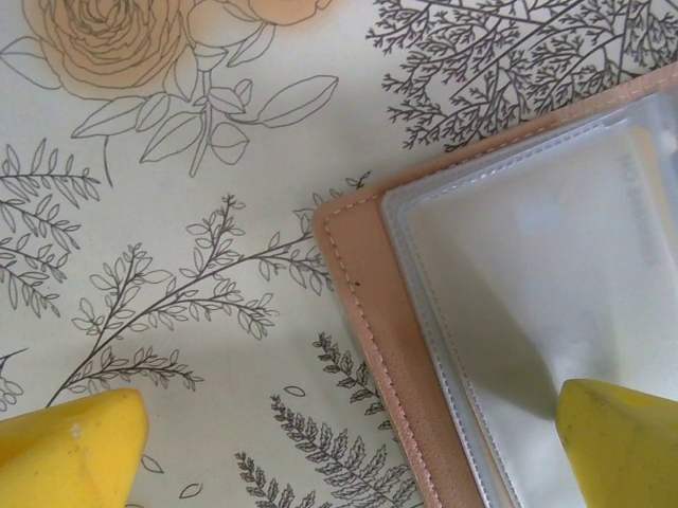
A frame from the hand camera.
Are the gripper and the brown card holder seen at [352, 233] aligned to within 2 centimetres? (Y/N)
N
